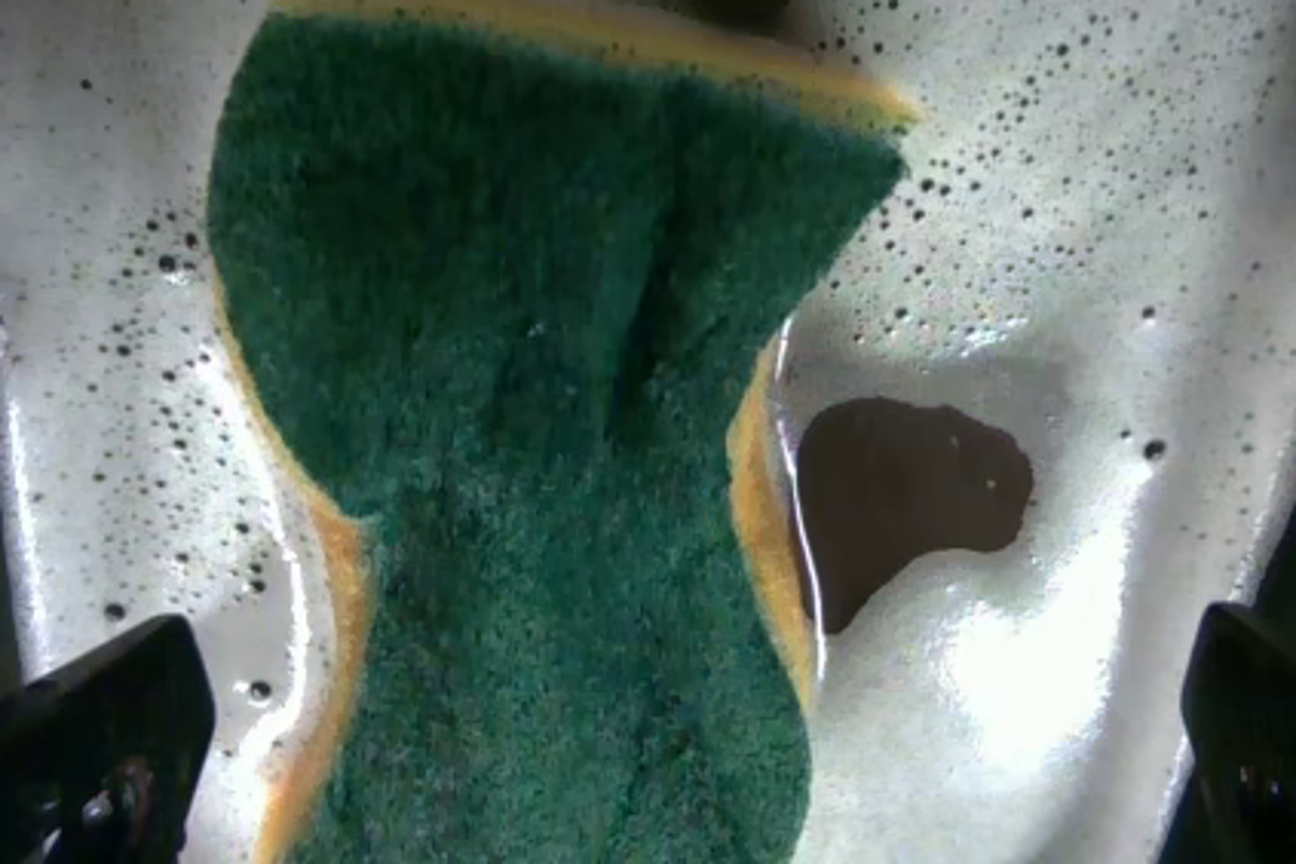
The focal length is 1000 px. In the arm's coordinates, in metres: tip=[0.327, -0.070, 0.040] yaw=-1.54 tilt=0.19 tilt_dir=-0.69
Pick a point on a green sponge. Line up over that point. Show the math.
Green sponge: pixel (537, 375)
Going straight down, the gripper lands at: (679, 575)
Error right in the picture ~ -0.014 m
Error up in the picture ~ 0.025 m
Picture right, in the arm's axes = (cos(yaw), sin(yaw)) = (cos(-1.54), sin(-1.54)) = (0.031, -1.000)
Picture up, in the arm's axes = (-sin(yaw), cos(yaw)) = (1.000, 0.031)
Move = error right * picture right + error up * picture up = -0.014 * (0.031, -1.000) + 0.025 * (1.000, 0.031) = (0.025, 0.015) m
Goal = tip + move = (0.327, -0.070) + (0.025, 0.015) = (0.352, -0.055) m
Distance to move = sqrt(0.025**2 + 0.015**2) = 0.029 m
Already lined up (within 0.02 m)? 0.029 >= 0.02, so no
